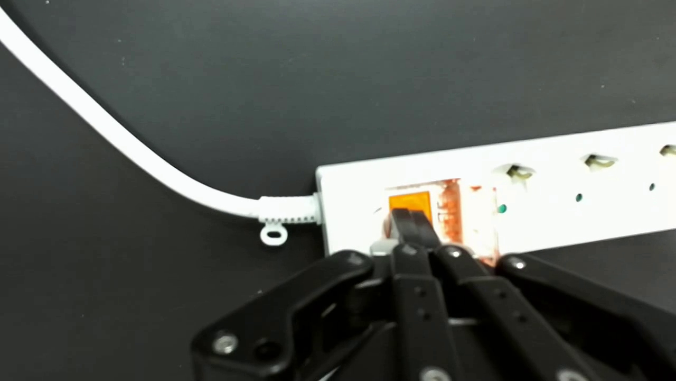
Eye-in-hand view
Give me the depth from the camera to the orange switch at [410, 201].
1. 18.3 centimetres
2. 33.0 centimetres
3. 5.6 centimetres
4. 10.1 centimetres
1

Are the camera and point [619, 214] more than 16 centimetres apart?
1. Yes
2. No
1

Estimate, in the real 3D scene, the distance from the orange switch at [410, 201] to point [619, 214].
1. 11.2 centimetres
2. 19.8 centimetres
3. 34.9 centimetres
1

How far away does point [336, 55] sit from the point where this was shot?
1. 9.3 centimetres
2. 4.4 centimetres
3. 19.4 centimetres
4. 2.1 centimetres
3

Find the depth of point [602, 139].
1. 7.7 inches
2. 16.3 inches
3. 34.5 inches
1

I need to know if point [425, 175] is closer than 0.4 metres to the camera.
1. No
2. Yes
2

